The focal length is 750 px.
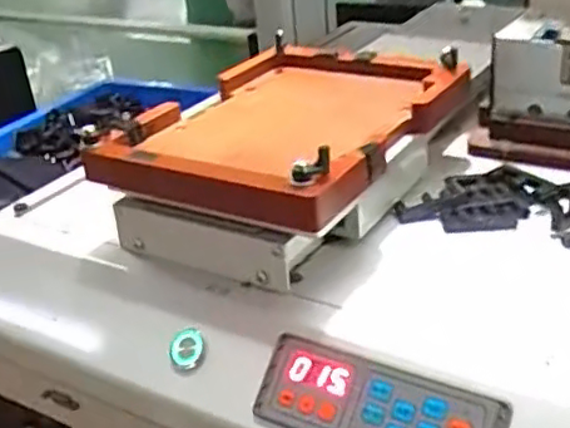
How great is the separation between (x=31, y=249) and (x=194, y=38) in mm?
1261

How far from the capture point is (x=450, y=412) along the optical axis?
0.324 metres

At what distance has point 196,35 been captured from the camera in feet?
5.412

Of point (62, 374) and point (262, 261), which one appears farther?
point (62, 374)

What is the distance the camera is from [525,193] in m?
0.452

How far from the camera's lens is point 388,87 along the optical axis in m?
0.510

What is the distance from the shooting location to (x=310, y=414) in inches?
13.79

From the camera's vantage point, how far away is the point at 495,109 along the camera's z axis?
0.525 m

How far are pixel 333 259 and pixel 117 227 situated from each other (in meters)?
0.131

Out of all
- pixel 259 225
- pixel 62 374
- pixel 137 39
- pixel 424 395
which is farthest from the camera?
pixel 137 39

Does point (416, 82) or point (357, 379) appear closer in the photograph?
point (357, 379)

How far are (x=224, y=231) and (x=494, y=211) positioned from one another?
0.164 meters

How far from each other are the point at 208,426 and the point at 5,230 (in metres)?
0.209

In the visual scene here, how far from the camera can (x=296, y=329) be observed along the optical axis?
14.69 inches

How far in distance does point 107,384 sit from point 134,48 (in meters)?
1.400

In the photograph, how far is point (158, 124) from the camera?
473mm

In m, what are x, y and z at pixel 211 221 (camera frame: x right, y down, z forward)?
(-0.040, 0.004, 0.404)

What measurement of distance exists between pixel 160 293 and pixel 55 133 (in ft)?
1.683

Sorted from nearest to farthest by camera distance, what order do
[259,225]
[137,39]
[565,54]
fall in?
[259,225] → [565,54] → [137,39]

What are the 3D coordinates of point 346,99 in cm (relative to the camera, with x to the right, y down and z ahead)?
(4.3, -8.0, 52.7)

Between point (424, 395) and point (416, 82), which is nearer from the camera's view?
point (424, 395)

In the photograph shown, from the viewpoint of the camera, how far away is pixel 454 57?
19.93 inches

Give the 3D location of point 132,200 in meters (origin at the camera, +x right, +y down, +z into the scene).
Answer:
(-0.087, -0.008, 0.426)
